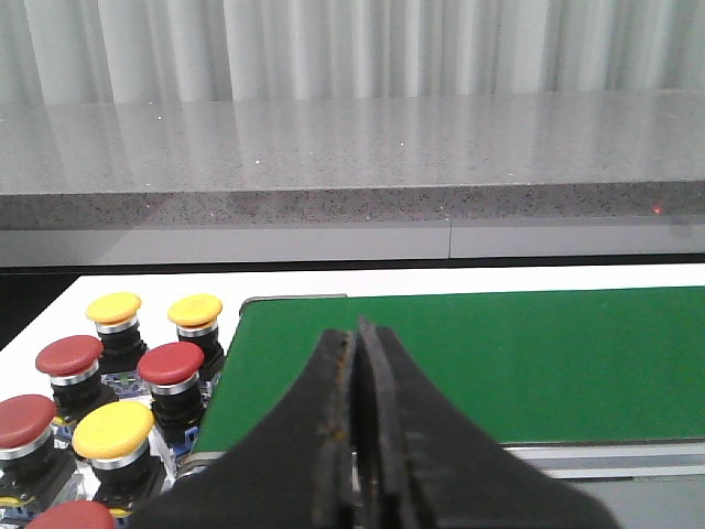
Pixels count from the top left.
<question>Who's farther from the camera here, the red button at (170, 363) or the yellow button at (195, 309)?</question>
<answer>The yellow button.</answer>
<question>Who's farther from the camera here, the green belt at (463, 354) or the spot at pixel (372, 49)?</question>
<answer>The spot at pixel (372, 49).</answer>
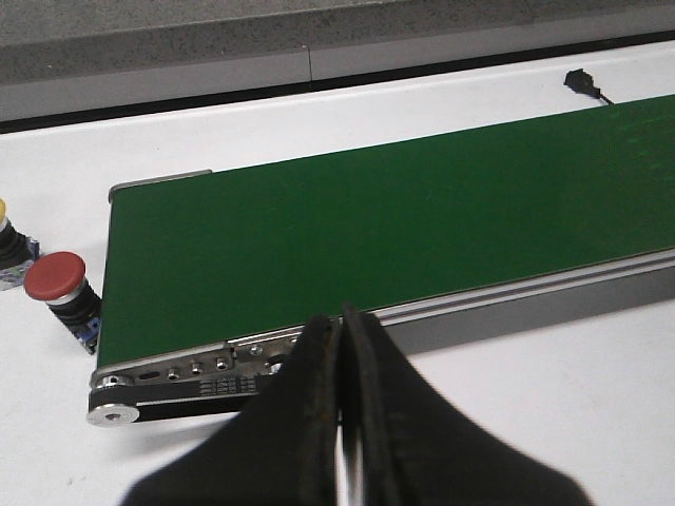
<question>Who's farther from the camera here, the spot at pixel (299, 35) or the red button at (55, 276)?</question>
<answer>The spot at pixel (299, 35).</answer>
<question>Who's farther from the camera here, the spot at pixel (176, 273) or the spot at pixel (364, 156)?</question>
<answer>The spot at pixel (364, 156).</answer>
